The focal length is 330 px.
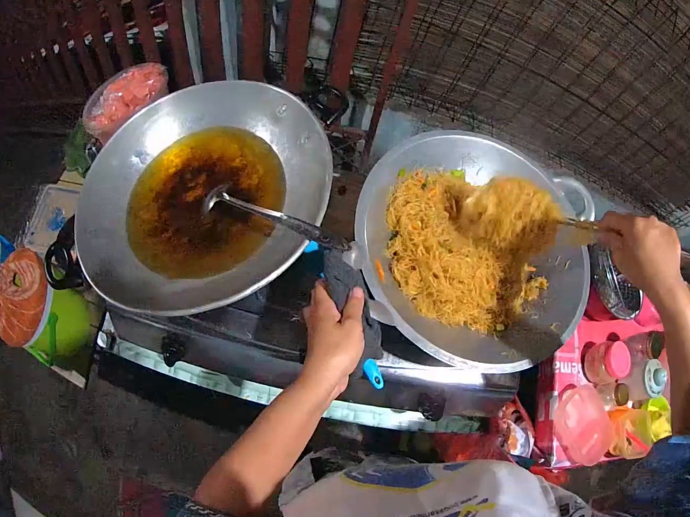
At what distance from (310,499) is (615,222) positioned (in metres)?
0.42

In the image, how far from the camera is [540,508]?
0.552 ft

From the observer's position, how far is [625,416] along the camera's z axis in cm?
47.3

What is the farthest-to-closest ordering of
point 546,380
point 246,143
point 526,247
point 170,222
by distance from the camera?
point 546,380
point 246,143
point 170,222
point 526,247

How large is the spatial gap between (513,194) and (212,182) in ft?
1.45

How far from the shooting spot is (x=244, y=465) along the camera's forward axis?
25.9 centimetres

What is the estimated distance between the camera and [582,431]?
1.612ft

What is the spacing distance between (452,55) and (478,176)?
0.77 metres

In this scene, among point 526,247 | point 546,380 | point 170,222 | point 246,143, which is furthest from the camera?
point 546,380

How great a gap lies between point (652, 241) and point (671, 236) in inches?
1.27

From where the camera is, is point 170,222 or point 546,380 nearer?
point 170,222

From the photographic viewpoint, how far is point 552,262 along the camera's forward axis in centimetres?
47.0

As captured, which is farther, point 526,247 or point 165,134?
point 165,134

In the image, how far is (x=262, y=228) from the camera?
0.45 m

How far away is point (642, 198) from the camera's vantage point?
1120 mm

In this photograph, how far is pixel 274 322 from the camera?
49.2cm

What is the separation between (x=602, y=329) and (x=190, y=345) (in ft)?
3.11

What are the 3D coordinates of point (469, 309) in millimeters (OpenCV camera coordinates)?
(169, 70, 425)

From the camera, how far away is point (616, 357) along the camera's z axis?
0.51 meters

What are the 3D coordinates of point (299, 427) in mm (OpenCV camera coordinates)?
(-48, 155, 278)

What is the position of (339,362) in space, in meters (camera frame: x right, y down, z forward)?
(-0.006, 0.094, 0.290)

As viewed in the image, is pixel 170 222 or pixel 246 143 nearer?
pixel 170 222

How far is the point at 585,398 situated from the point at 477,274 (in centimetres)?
45.0
